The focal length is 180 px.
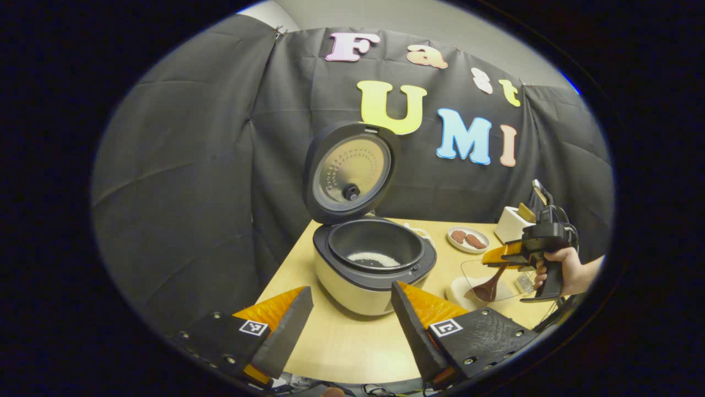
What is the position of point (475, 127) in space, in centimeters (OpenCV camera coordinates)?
(66.2, -47.6, 70.2)

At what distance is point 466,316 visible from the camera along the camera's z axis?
61 millimetres

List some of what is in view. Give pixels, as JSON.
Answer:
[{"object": "clear container", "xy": [473, 273]}, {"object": "light wooden table", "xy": [341, 341]}, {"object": "wooden spoon", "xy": [489, 287]}, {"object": "rice cooker", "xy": [374, 267]}]

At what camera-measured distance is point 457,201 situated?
0.840m

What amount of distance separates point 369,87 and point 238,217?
0.931m

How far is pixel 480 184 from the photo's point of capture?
0.806 meters

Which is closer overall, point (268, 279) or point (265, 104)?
point (265, 104)

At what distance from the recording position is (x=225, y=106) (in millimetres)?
481

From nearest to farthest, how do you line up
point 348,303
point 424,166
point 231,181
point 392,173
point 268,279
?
1. point 348,303
2. point 392,173
3. point 231,181
4. point 424,166
5. point 268,279

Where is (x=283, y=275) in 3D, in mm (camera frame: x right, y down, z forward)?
(-200, 230, 432)

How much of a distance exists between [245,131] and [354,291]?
0.840 meters

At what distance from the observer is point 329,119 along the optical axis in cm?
72.5

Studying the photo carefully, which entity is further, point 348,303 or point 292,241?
point 292,241

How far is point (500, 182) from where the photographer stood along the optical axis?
2.591 ft

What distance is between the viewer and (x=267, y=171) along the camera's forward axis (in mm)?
775

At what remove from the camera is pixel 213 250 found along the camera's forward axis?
0.539 meters

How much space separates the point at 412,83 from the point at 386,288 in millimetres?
970

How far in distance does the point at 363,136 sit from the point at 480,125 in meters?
0.832
